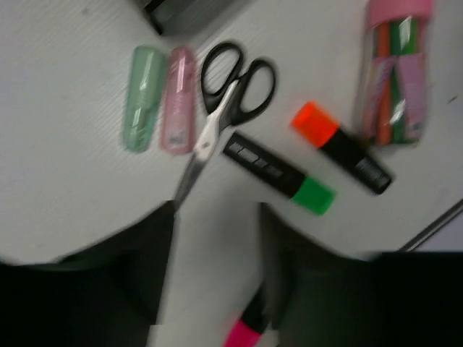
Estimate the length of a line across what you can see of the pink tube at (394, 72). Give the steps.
True span ≈ 4.6 cm
Edges: (363, 70), (425, 74)
Span in pixels = √((425 - 363)² + (74 - 70)²) = 62 px
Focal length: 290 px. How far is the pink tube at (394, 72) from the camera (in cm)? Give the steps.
Depth = focal length × true span / span in pixels = 290 × 4.6 / 62 = 21.5 cm
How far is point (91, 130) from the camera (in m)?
0.241
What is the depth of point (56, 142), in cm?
24.1
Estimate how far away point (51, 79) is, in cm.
23.3
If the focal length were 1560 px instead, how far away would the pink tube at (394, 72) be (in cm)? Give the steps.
Depth = focal length × true span / span in pixels = 1560 × 4.6 / 62 = 115.7 cm
